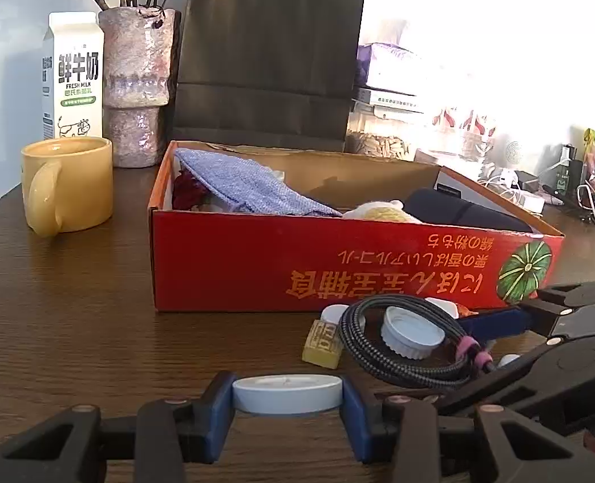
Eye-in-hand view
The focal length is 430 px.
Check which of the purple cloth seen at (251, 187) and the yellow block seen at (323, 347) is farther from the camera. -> The purple cloth.
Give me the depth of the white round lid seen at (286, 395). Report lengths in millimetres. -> 119 mm.
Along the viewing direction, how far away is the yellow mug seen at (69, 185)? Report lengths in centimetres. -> 34.9 cm.
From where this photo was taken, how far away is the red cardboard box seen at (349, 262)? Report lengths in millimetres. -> 279 mm.
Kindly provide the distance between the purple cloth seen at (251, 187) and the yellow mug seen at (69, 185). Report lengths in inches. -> 6.9 in.
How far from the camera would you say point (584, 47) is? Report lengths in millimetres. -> 749 mm.
